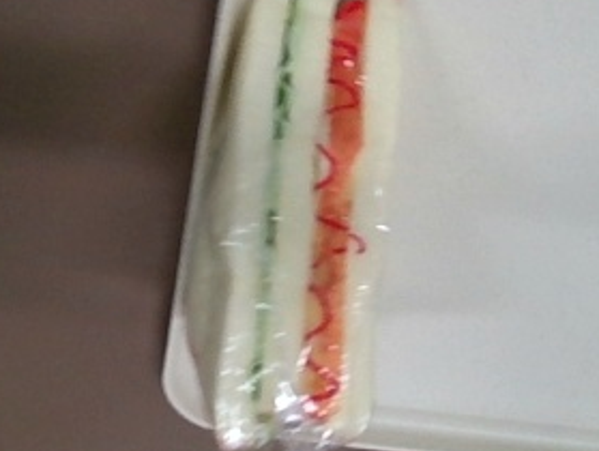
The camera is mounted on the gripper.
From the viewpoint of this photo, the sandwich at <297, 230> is 260 mm away.
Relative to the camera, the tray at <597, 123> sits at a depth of 318 mm.
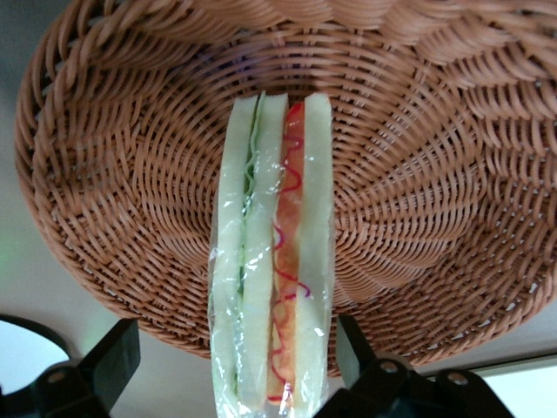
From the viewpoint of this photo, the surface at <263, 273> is 147 mm away.
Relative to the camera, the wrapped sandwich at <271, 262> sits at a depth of 146 mm.
